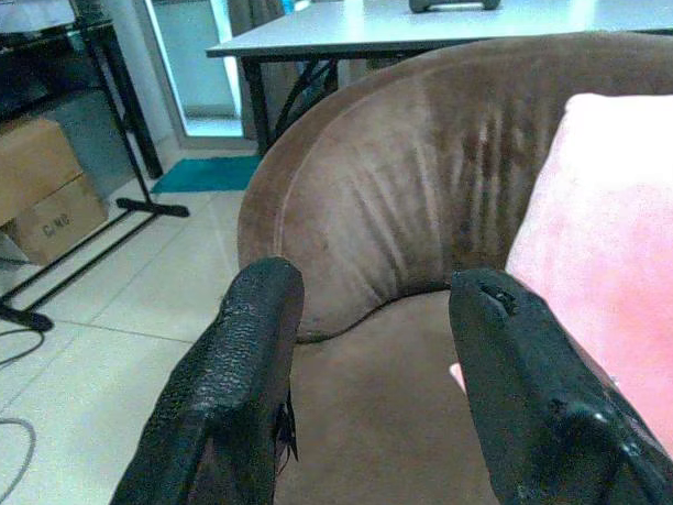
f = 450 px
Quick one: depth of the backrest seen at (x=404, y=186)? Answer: 0.66 metres
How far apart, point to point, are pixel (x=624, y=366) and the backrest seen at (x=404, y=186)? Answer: 0.38 metres
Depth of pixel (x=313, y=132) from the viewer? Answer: 0.64 metres
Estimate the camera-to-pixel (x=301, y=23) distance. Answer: 1.06 metres
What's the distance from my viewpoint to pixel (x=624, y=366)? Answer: 0.37 metres
